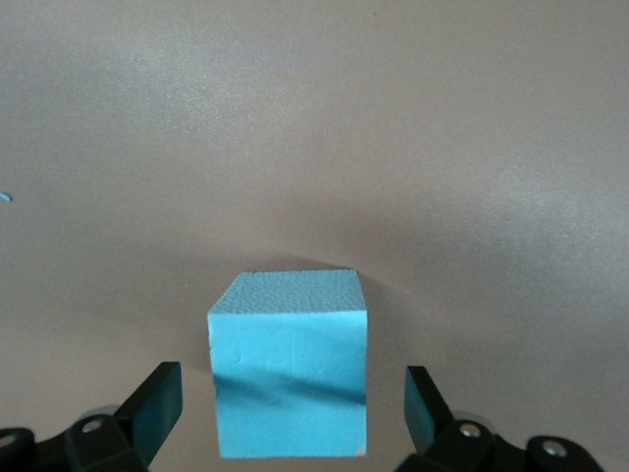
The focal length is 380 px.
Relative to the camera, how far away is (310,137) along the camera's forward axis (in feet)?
0.594

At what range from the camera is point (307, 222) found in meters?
0.189

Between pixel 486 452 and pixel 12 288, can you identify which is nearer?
pixel 486 452

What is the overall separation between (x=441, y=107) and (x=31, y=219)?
21.0 centimetres

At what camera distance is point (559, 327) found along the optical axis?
0.197m

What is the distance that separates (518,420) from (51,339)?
0.851 feet

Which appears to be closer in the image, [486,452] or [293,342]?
[486,452]

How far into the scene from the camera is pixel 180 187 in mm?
187

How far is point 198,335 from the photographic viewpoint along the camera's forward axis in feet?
0.665

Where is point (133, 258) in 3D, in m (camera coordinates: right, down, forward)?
(-0.095, 0.009, 0.195)

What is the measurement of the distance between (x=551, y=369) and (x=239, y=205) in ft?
0.608

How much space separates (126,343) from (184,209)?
0.082 metres

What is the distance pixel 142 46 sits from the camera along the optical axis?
175 millimetres

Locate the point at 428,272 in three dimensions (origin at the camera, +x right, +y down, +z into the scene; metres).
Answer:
(0.056, 0.017, 0.193)

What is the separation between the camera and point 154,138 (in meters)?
0.183

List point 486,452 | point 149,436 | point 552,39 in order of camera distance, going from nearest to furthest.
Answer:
point 486,452
point 149,436
point 552,39

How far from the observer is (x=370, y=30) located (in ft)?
0.561
